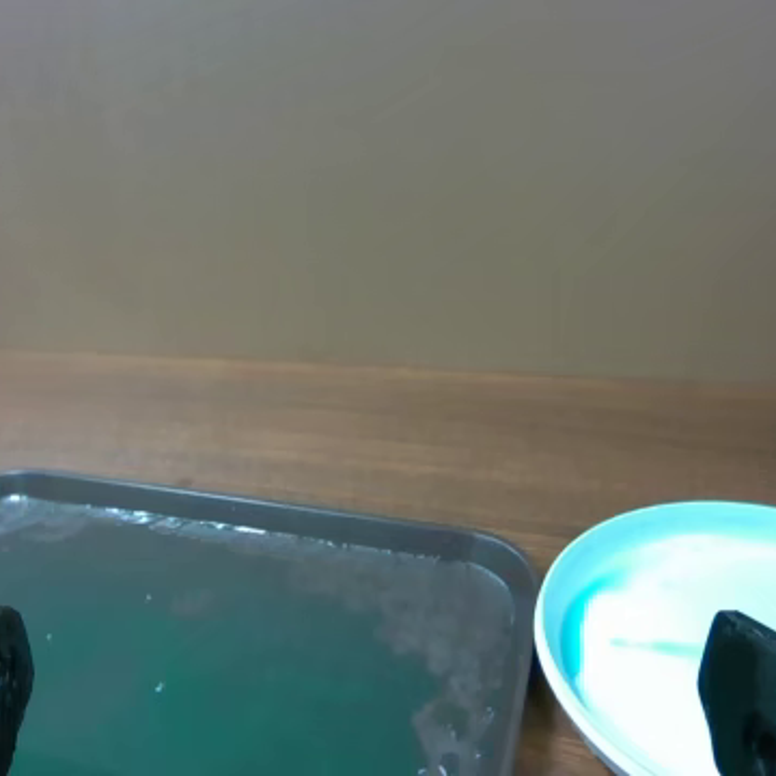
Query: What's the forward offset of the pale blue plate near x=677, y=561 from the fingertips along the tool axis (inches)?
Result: 8.8 inches
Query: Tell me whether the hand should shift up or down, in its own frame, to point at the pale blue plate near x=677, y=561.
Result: down
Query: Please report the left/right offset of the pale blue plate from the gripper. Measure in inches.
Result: right by 6.4 inches
